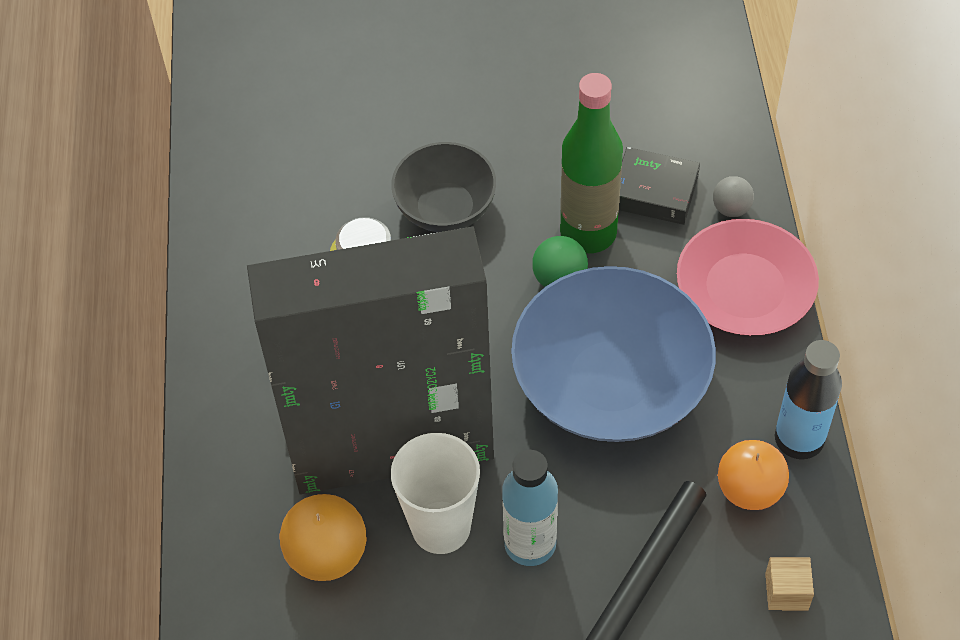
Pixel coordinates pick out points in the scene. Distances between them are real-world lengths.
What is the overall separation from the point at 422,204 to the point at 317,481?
1.150 ft

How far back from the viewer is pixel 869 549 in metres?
1.539

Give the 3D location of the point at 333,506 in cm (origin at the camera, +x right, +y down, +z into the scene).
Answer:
(-13.3, 16.9, 150.1)

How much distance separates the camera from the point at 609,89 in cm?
154.9

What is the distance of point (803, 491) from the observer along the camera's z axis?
5.162 ft

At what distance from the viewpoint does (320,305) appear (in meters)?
1.335

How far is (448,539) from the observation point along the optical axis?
4.973 ft

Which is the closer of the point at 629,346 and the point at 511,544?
the point at 511,544

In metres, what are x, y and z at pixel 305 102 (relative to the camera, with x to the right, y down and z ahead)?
(-0.195, -0.243, 1.852)

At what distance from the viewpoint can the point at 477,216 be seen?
67.42 inches

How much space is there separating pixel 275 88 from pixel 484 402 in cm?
54.4

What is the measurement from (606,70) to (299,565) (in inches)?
27.38

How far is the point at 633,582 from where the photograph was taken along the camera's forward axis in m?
1.500

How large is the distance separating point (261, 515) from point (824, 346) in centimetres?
54.8

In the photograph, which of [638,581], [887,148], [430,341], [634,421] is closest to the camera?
[430,341]

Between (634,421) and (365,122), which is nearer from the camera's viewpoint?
(634,421)

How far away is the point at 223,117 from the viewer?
184.4 centimetres
